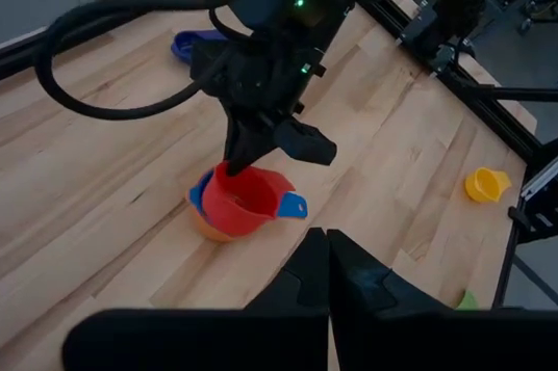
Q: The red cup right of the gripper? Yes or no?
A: No.
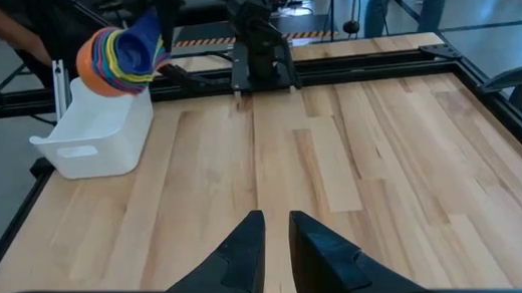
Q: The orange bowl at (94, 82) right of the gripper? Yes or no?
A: No.
